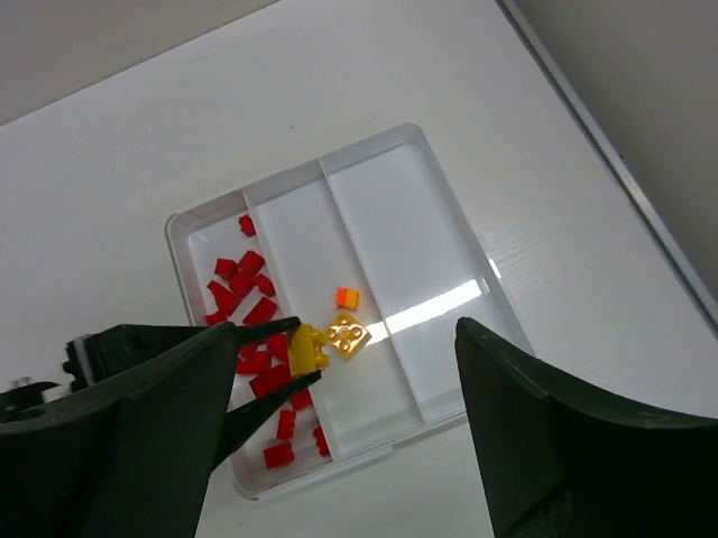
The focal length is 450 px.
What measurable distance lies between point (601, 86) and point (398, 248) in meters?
0.27

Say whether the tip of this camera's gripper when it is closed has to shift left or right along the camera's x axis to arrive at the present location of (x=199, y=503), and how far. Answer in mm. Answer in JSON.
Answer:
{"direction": "left", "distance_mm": 37}

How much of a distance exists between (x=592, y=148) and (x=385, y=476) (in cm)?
36.9

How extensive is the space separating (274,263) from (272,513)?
0.23 metres

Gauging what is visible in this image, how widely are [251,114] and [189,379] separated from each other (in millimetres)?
439

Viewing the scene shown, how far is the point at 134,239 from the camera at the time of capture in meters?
0.47

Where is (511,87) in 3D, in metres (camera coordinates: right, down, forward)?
(0.157, -0.193, 0.461)

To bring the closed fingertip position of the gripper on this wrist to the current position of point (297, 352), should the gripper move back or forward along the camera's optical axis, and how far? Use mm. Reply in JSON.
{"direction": "forward", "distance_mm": 143}

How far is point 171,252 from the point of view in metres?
0.42

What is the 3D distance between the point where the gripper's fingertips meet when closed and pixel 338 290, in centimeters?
25.7

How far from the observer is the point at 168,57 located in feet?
1.72

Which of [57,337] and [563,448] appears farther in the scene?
[57,337]

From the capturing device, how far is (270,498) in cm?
38.8

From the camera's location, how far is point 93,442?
0.230 ft

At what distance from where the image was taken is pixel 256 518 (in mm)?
386

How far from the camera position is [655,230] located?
16.14 inches

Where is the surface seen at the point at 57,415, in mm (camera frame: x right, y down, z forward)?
(-51, 24, 74)

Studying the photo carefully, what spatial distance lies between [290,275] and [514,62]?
1.071ft

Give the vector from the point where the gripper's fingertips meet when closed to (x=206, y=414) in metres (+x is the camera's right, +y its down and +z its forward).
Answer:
(-0.037, 0.019, -0.029)

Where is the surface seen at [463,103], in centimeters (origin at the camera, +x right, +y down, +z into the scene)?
(10.8, -17.7, 46.2)

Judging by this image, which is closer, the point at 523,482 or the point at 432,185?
the point at 523,482

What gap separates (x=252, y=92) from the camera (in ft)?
1.63

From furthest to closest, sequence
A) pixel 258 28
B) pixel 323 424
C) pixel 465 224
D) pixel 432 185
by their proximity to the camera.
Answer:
pixel 258 28 → pixel 432 185 → pixel 465 224 → pixel 323 424

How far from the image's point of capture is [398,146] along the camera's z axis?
1.486 ft

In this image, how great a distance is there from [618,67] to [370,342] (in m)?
0.36

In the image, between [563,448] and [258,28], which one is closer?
[563,448]

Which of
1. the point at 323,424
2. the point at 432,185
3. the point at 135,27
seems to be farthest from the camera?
the point at 135,27
